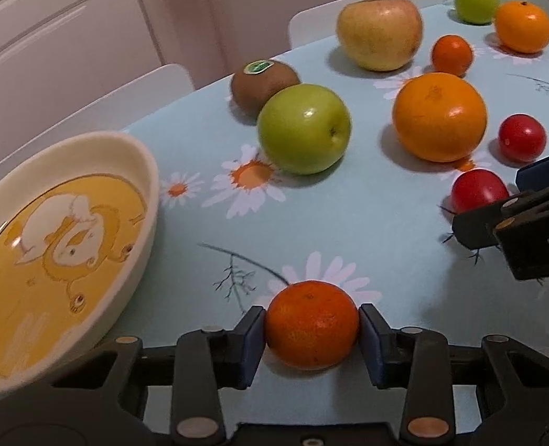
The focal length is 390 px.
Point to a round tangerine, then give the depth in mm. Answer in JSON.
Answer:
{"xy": [312, 325], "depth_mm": 132}

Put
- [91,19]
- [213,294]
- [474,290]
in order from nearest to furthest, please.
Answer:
1. [474,290]
2. [213,294]
3. [91,19]

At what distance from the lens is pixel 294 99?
20.9 cm

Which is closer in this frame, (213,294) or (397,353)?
(397,353)

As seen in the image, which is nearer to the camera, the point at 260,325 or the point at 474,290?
the point at 260,325

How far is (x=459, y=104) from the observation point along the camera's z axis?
0.633 feet

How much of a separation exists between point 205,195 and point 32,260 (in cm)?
13.3

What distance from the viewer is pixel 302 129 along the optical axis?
0.673 ft

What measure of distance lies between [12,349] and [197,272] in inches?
5.05

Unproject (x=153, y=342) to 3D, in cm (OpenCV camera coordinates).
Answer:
(-6.1, 5.9, 18.2)

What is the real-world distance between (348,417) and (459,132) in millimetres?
157

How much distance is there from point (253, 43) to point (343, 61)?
70.8 centimetres

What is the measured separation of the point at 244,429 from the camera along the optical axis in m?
0.06

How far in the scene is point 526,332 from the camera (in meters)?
0.14

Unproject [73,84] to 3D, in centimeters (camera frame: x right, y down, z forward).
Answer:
(-61.9, -41.7, 102.6)

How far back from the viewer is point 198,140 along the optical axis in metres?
0.29

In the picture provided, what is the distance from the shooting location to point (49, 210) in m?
0.27

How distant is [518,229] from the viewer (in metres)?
0.10
